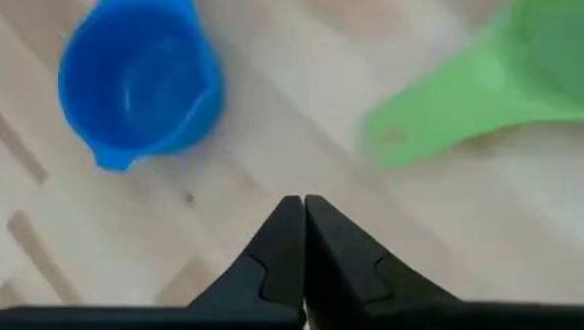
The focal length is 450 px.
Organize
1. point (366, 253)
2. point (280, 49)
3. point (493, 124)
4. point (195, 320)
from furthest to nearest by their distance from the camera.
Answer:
1. point (280, 49)
2. point (493, 124)
3. point (366, 253)
4. point (195, 320)

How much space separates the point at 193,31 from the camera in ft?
0.70

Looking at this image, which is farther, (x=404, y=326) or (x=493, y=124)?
(x=493, y=124)

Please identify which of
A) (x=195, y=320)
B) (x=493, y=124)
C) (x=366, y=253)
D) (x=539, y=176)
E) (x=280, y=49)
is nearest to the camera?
(x=195, y=320)

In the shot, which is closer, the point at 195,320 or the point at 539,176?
the point at 195,320

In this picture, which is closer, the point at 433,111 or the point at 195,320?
the point at 195,320

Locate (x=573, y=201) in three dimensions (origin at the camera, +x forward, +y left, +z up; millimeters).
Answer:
(221, -131, -17)

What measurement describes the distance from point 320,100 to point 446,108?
7.0 cm

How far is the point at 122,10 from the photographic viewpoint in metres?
0.22

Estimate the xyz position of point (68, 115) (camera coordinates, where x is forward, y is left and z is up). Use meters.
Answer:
(0.216, 0.112, 0.025)

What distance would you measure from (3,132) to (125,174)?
0.310 ft

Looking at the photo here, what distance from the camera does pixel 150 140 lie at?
0.832 feet

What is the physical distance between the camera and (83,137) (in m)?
0.21

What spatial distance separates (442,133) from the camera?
0.20m

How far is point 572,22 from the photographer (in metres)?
0.22

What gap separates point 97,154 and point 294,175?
0.332ft

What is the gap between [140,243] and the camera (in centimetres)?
25.8

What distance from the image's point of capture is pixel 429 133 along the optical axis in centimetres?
20.0

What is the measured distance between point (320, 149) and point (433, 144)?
2.49 inches

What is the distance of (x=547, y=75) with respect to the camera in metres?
0.22

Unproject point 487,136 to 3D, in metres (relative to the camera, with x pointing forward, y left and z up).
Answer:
(0.229, -0.096, 0.014)

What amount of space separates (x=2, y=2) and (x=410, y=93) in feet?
0.90

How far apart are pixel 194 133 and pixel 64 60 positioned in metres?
0.08
